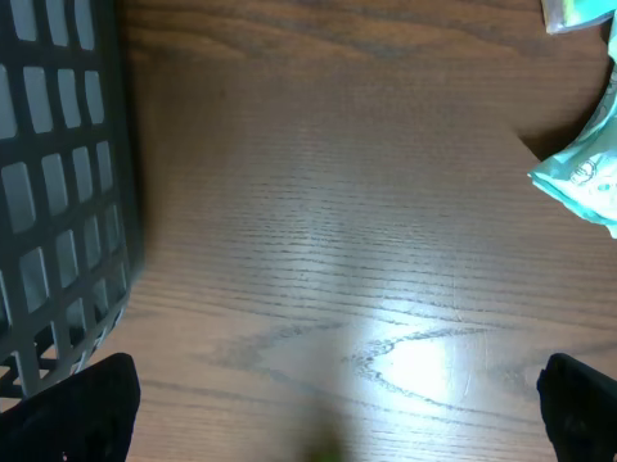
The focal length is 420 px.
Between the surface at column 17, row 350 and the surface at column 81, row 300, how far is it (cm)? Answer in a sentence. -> Measured in 3D, the distance from the surface at column 81, row 300 to the surface at column 17, row 350 is 4.9 cm.
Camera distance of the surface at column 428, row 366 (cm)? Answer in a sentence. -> The surface at column 428, row 366 sits 30.5 cm from the camera.
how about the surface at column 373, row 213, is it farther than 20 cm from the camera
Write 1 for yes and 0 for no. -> 1
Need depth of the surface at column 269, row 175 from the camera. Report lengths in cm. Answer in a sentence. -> The camera is separated from the surface at column 269, row 175 by 27.8 cm.
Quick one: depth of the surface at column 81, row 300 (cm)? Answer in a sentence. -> The camera sees the surface at column 81, row 300 at a depth of 21.9 cm.
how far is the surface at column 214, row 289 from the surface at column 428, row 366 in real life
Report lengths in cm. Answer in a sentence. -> The surface at column 214, row 289 lies at a distance from the surface at column 428, row 366 of about 16.9 cm.
